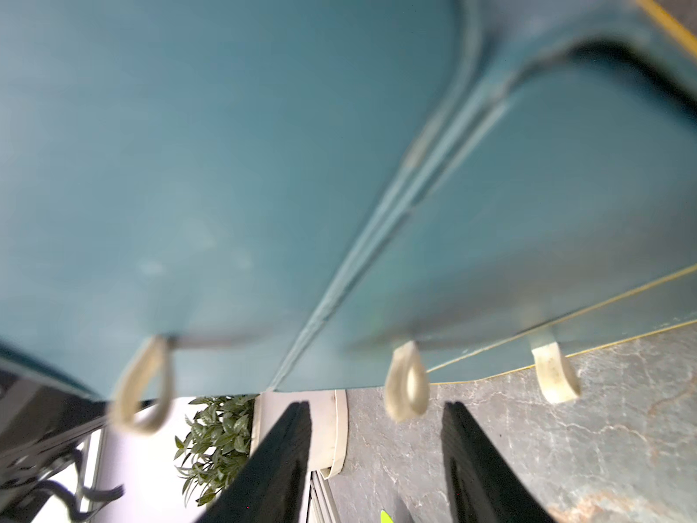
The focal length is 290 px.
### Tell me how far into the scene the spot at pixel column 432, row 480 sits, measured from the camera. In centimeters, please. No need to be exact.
25 centimeters

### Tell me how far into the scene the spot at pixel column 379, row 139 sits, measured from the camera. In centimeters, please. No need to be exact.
4 centimeters

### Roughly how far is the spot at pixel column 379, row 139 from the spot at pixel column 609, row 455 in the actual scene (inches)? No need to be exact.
7 inches

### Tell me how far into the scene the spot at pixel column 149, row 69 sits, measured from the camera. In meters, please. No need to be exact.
0.03 meters

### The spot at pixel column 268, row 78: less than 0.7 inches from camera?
No

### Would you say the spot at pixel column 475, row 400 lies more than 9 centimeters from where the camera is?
Yes

